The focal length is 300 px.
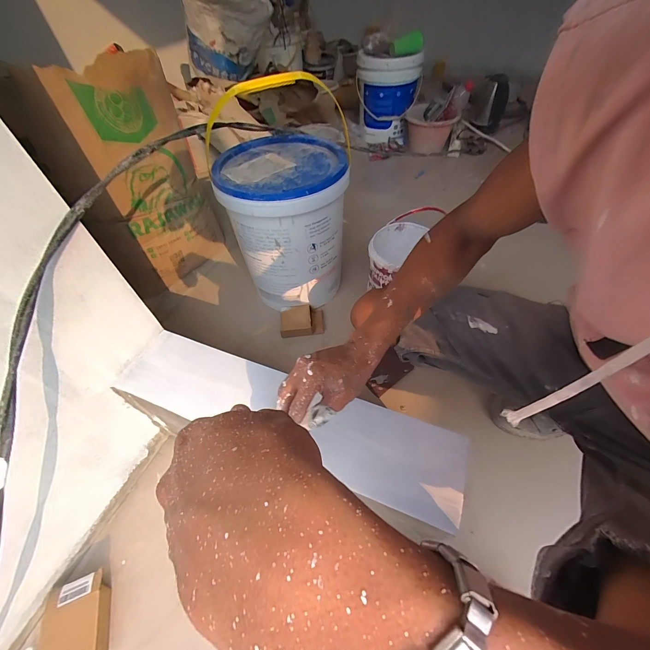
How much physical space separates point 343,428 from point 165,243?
28.98 inches

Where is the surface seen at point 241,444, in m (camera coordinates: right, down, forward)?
(-0.034, 0.049, 0.122)

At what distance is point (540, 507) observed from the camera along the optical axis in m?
0.538

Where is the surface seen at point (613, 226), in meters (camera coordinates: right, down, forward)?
(0.212, -0.073, 0.218)

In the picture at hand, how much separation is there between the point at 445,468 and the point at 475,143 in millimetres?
1658

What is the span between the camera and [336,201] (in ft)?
2.160

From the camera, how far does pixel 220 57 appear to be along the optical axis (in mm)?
1465

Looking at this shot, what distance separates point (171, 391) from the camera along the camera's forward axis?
0.512 m

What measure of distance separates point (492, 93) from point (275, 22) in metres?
1.409

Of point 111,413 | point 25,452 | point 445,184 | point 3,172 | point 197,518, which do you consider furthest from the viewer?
point 445,184

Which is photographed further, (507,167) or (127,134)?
(127,134)

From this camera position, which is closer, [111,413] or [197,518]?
[197,518]

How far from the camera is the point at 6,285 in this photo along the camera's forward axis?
1.158 ft

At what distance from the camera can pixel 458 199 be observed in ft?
5.180

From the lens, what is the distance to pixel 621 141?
0.192 m

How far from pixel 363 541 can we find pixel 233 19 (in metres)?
2.117

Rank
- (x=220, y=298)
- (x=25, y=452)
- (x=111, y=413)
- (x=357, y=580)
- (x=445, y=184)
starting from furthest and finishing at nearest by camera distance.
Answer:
(x=445, y=184) → (x=220, y=298) → (x=111, y=413) → (x=25, y=452) → (x=357, y=580)

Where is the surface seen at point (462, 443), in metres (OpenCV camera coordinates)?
(0.202, 0.174, 0.435)

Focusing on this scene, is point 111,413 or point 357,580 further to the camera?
point 111,413

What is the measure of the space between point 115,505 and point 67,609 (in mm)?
155

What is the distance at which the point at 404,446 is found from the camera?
0.443 m

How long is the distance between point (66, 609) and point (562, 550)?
0.732 meters

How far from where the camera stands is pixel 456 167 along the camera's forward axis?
151.5cm
